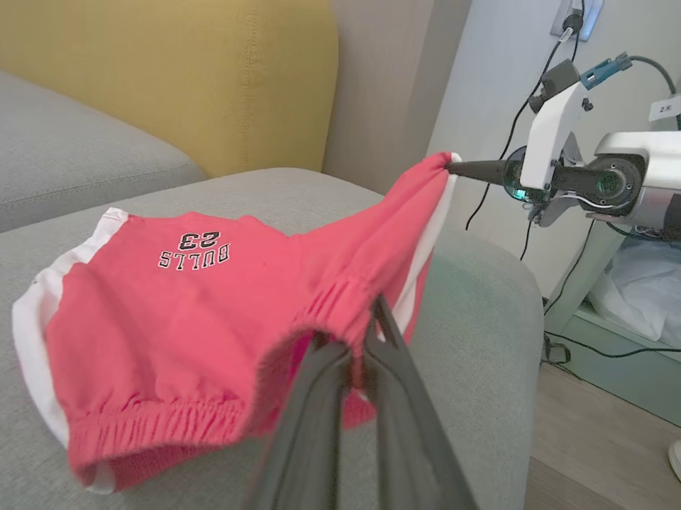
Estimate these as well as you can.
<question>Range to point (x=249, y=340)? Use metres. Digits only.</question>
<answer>0.218</answer>
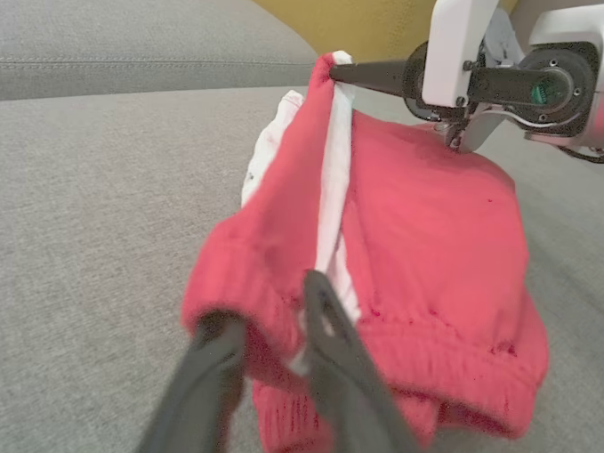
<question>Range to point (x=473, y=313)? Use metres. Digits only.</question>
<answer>0.142</answer>
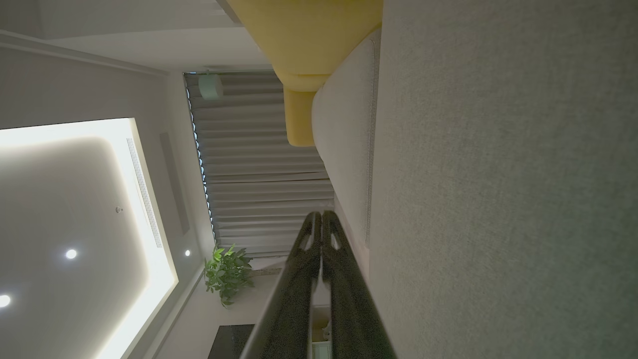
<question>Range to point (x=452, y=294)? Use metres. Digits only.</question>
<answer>0.184</answer>
